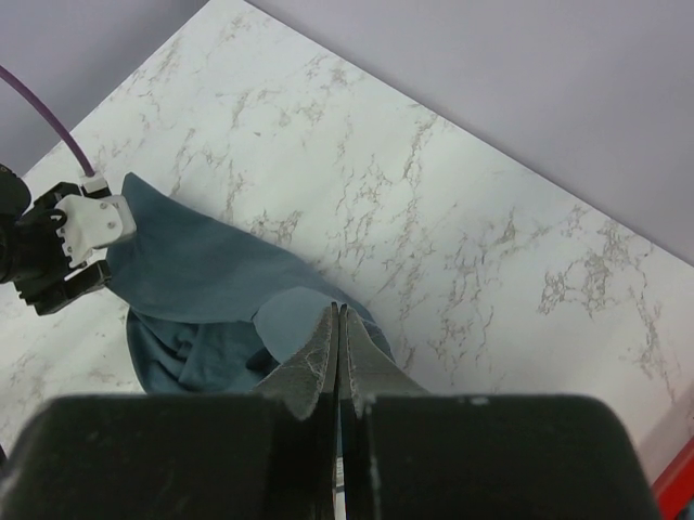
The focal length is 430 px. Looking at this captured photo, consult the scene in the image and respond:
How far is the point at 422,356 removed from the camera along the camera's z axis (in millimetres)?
466

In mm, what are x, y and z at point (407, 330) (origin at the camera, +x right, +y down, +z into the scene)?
(70, 79, 479)

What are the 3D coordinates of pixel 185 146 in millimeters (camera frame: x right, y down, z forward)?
(-242, -173, 641)

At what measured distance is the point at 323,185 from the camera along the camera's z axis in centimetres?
56.6

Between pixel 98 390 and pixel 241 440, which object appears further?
pixel 98 390

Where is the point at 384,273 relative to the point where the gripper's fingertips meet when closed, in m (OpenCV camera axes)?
(0.049, -0.006, 0.358)

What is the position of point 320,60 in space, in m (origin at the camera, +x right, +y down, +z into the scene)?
(-0.037, -0.305, 0.641)

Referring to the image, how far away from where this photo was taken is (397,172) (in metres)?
0.549

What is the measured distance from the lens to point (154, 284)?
0.515m

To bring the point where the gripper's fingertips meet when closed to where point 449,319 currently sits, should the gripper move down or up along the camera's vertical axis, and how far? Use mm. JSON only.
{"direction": "down", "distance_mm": 44}

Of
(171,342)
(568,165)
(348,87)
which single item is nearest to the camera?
(568,165)

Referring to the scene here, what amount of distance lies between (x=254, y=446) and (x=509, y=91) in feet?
1.604

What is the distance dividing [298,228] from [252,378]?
20.0cm

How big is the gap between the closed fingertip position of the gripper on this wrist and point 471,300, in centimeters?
35.7

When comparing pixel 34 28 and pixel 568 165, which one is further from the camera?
pixel 34 28

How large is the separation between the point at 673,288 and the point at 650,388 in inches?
4.25

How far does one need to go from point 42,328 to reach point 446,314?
0.549 m

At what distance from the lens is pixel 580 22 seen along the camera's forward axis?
327mm

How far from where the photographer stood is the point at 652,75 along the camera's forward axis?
31.9 cm

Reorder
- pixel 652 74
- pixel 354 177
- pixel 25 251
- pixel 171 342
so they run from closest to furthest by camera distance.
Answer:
pixel 652 74 < pixel 25 251 < pixel 171 342 < pixel 354 177

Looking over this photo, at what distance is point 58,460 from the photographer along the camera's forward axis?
31 mm

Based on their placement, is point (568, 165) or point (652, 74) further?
point (568, 165)

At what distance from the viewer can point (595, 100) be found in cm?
37.2

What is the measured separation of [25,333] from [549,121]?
72.2cm

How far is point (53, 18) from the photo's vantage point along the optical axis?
647mm

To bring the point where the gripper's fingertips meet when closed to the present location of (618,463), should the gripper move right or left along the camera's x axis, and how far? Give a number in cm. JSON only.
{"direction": "right", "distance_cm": 2.2}

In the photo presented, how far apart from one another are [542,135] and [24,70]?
767 mm
